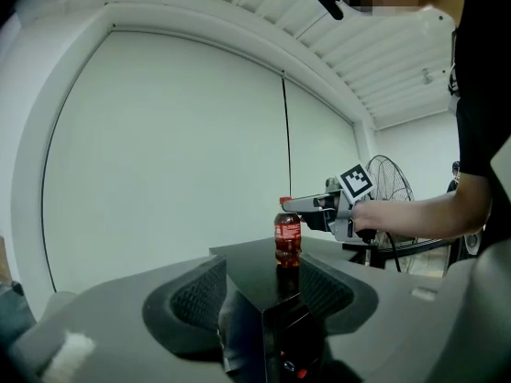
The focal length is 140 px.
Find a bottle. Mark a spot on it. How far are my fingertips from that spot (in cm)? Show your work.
Where the fingertips would meet: pixel (274, 250), depth ≈ 11.0 cm
Bottle: pixel (288, 231), depth ≈ 27.9 cm
Forward = object depth − fingertip depth = 27.9 − 11.0 = 16.9 cm
Right of the fingertips ≈ 4.0 cm
Down from the fingertips ≈ 3.9 cm
Straight-line distance = √(forward² + right² + down²) = √(16.9² + 4.0² + 3.9²) = 17.8 cm
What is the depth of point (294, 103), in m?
1.312
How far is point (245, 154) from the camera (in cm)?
94.8
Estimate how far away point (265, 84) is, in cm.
112.3
